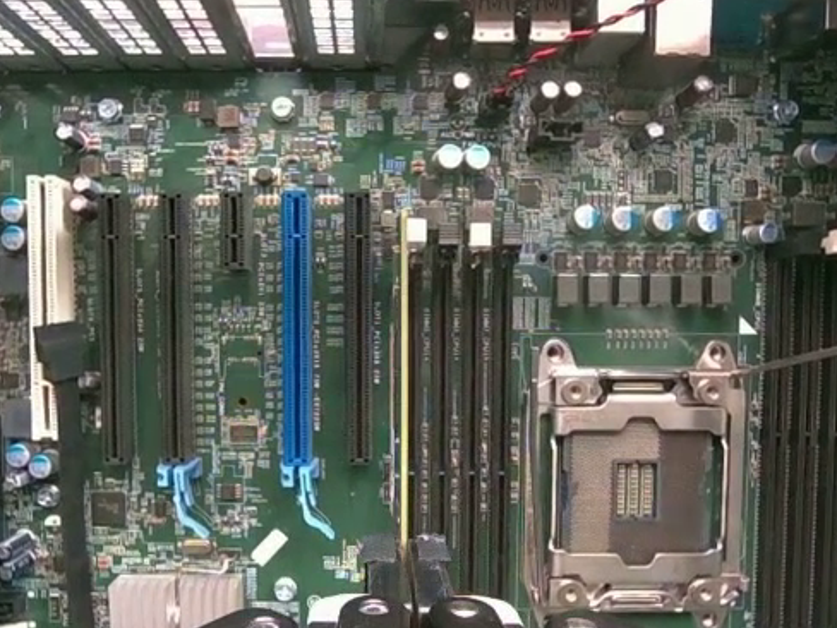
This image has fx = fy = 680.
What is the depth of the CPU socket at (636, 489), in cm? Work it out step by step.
Real size ≈ 8.4 cm
Edge pixels: (636, 369), (636, 611)
Apparent size = 611 - 369 = 242 px
Distance from the camera = focal length × real size / apparent size = 680 × 8.4 / 242 = 23.6 cm
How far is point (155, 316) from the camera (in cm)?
23.3
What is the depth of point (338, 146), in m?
0.230
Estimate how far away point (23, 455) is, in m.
0.227
